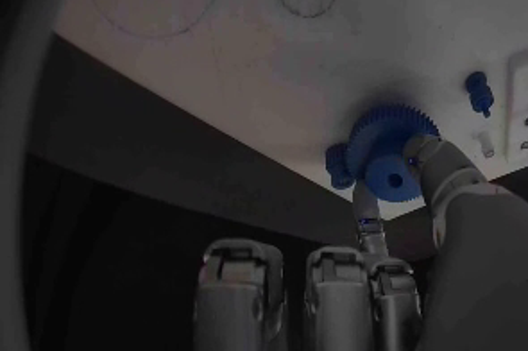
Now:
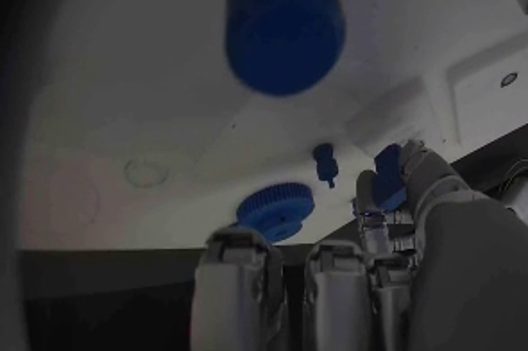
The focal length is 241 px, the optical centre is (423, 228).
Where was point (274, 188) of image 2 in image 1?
[417, 102]
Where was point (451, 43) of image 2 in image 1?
out of view
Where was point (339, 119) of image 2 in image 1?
[517, 43]
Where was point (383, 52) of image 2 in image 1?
out of view
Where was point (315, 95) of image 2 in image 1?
[522, 0]
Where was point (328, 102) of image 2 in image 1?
[523, 17]
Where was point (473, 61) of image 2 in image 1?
out of view
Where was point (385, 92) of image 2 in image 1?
out of view
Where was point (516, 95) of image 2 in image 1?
out of view
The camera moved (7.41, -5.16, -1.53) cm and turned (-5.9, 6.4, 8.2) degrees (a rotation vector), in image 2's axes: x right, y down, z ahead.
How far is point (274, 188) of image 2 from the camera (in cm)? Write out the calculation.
In image 1: (417, 102)
Lens distortion: too large to triangulate
Estimated depth ≈ 14.7 cm
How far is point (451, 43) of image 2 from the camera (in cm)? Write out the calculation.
In image 1: out of view, so can't triangulate
Estimated depth ≈ 10.8 cm
